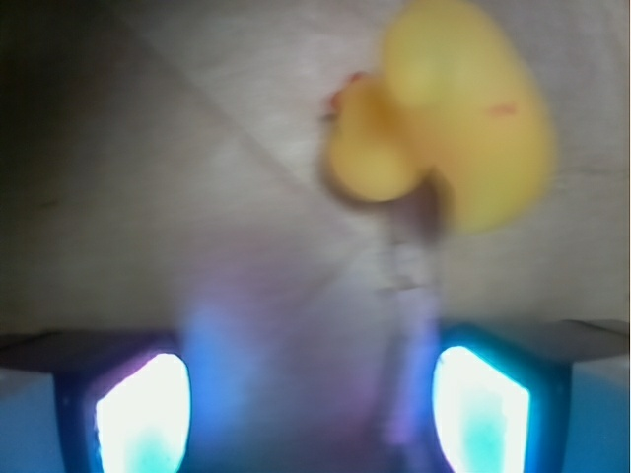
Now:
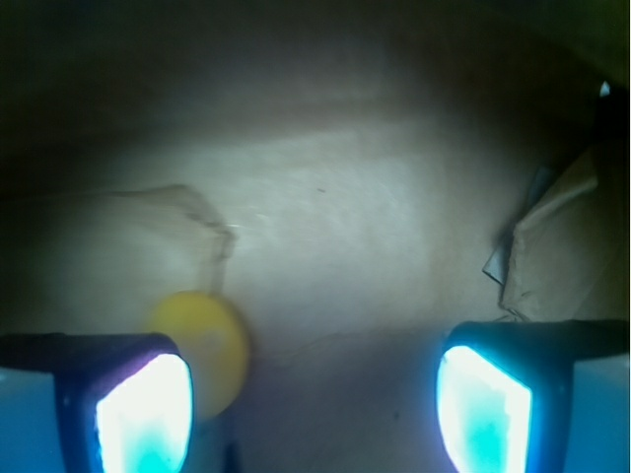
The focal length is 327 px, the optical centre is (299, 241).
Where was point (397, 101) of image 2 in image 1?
out of view
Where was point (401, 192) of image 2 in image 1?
out of view
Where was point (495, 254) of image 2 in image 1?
out of view
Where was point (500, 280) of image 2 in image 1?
out of view
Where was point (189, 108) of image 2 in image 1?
out of view
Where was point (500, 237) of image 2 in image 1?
out of view
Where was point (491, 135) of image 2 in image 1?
out of view
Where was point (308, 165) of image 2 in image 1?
out of view
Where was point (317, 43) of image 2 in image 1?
out of view
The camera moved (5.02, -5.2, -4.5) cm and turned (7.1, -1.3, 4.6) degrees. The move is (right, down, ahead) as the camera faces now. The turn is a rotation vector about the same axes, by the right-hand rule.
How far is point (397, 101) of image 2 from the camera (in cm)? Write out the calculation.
Match in image 1: out of view, so can't triangulate
Estimated depth ≈ 11.1 cm
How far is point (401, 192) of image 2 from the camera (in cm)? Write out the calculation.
Match in image 1: out of view, so can't triangulate
Estimated depth ≈ 11.5 cm
